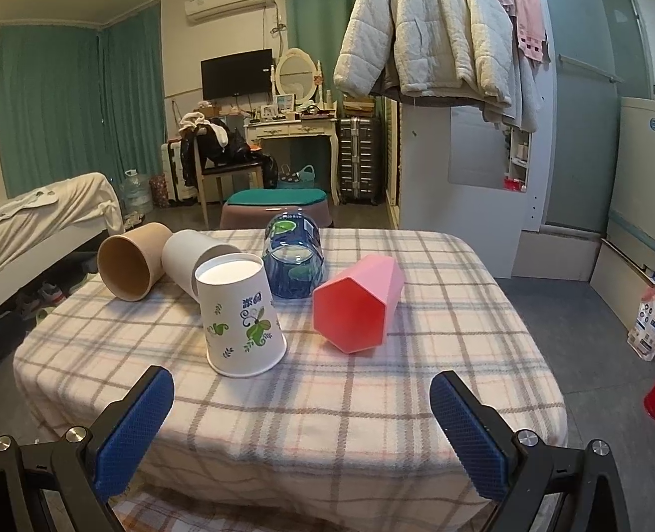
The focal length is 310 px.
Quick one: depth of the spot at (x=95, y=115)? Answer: 259.8cm
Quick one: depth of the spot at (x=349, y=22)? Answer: 82.8cm
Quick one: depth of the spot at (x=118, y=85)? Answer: 260.9cm
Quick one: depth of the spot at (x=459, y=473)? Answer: 16.0cm
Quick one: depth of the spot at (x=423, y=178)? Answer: 123.4cm
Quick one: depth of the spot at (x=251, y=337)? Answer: 22.2cm
